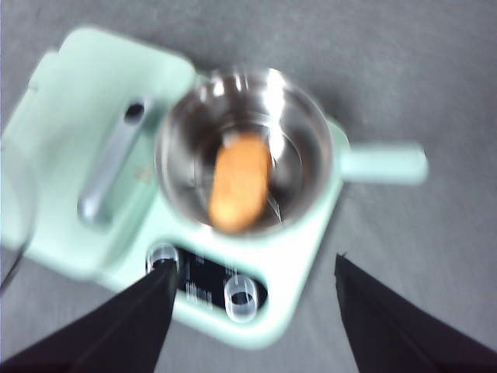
Please estimate the fingertips' distance from the potato near <239, 183>. Measure in mm. Roughly is fine.
Approx. 174 millimeters.
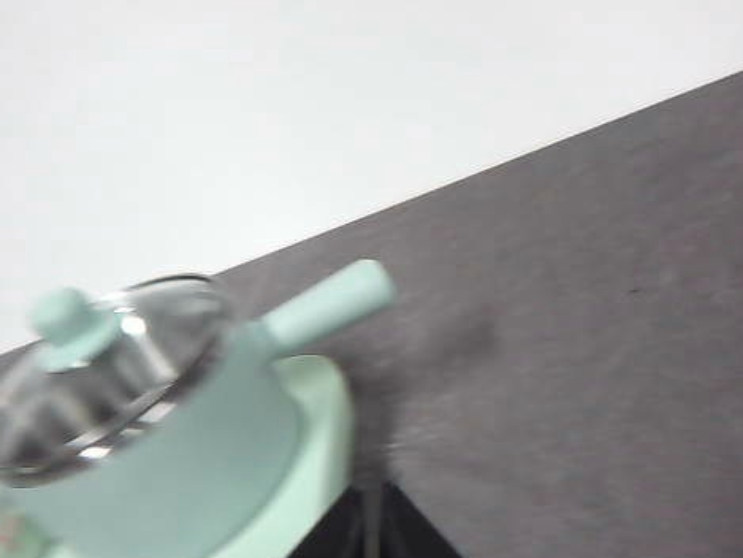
Please estimate the fingertips' distance from the steamer near <163, 466>. Measure in mm. Roughly is fine.
Approx. 238 millimeters.
